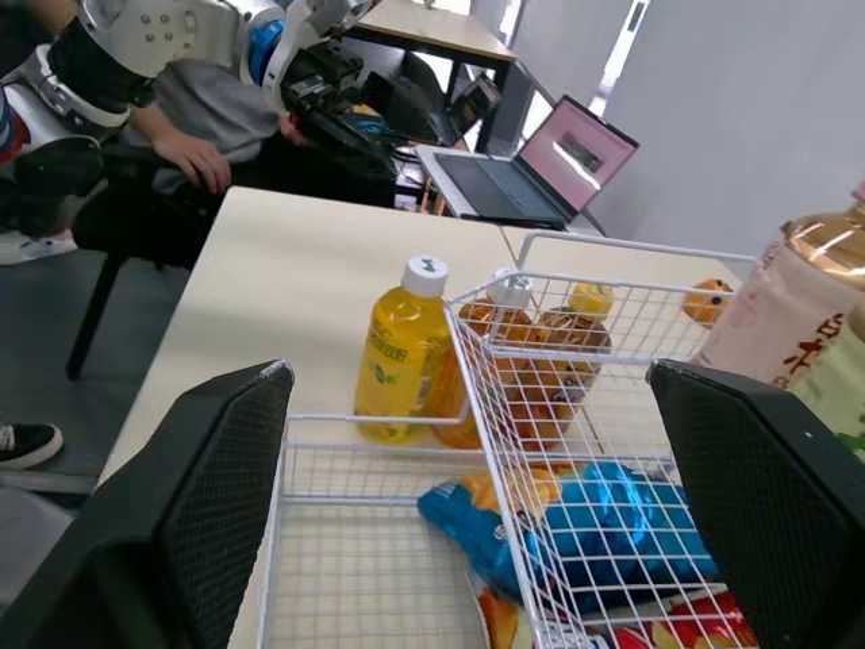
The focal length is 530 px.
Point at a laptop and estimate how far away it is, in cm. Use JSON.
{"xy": [575, 152], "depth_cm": 120.4}
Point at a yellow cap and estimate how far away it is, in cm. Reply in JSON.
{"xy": [589, 298], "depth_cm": 37.5}
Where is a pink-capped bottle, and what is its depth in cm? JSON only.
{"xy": [791, 307], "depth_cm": 22.0}
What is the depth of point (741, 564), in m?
0.076
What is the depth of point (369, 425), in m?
0.410
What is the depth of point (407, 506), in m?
0.377
